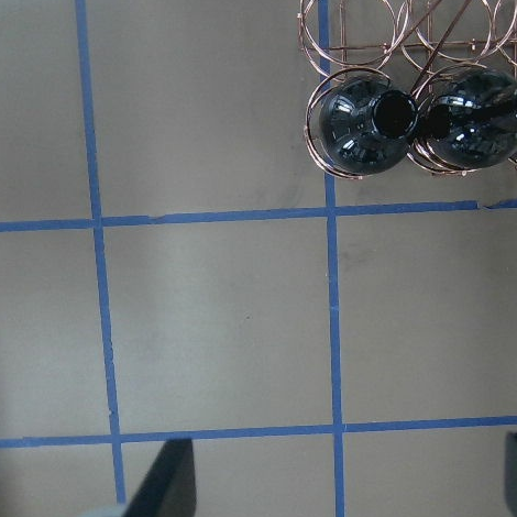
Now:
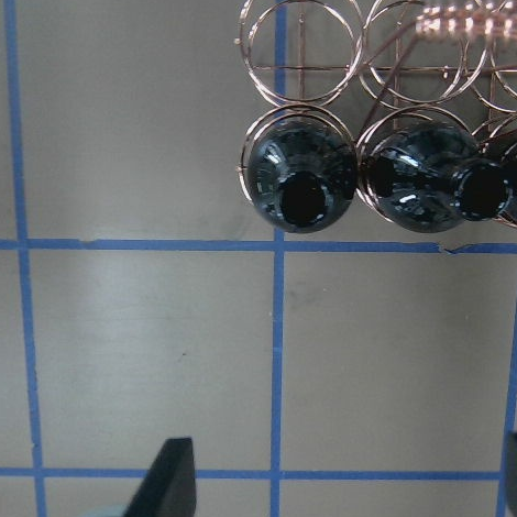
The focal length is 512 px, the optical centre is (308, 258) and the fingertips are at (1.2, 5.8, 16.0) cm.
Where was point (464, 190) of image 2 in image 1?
out of view
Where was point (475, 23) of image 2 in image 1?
out of view
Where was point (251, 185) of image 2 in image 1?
[324, 136]
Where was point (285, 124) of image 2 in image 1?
[347, 80]
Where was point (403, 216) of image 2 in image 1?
[458, 152]
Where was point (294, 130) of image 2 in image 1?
[357, 82]
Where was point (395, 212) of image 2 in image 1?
[451, 151]
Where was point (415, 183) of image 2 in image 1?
[471, 119]
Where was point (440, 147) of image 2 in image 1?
[488, 86]
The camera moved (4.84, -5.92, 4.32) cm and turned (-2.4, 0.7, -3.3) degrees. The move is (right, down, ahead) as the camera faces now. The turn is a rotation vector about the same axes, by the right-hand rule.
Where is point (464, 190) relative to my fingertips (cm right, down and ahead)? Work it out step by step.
Same point in image 1: out of view, so can't triangulate
Depth: about 23.6 cm
Right of the camera = (x - centre x) * depth / focal length = (464 - 308) * 23.6 / 512 = 7.2 cm
Down from the camera = (y - centre y) * depth / focal length = (190 - 258) * 23.6 / 512 = -3.1 cm
From the fingertips = (right, down, depth) - fingertips = (7.2, -3.1, 23.6) - (1.2, 5.8, 16.0) = (6.0, -8.9, 7.6) cm
Is that point where the fingertips would close? no
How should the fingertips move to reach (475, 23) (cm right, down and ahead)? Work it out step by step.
Same point in image 1: out of view, so can't triangulate
Depth: about 15.8 cm
Right of the camera = (x - centre x) * depth / focal length = (475 - 308) * 15.8 / 512 = 5.2 cm
Down from the camera = (y - centre y) * depth / focal length = (23 - 258) * 15.8 / 512 = -7.3 cm
From the fingertips = (right, down, depth) - fingertips = (5.2, -7.3, 15.8) - (1.2, 5.8, 16.0) = (4.0, -13.1, -0.2) cm
Is that point where the fingertips would close? no
